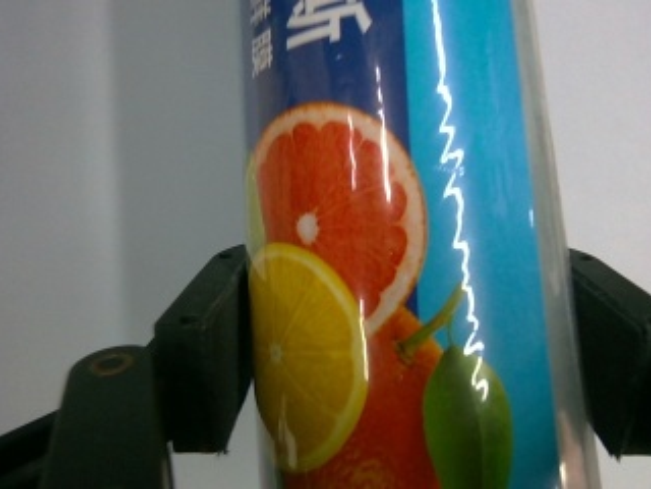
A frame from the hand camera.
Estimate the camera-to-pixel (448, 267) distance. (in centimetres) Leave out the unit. 7.0
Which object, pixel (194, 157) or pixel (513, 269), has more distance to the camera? pixel (194, 157)
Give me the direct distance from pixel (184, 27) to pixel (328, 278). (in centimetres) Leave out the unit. 18.6
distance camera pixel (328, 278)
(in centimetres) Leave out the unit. 7.3
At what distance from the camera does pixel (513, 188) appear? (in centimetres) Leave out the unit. 7.1
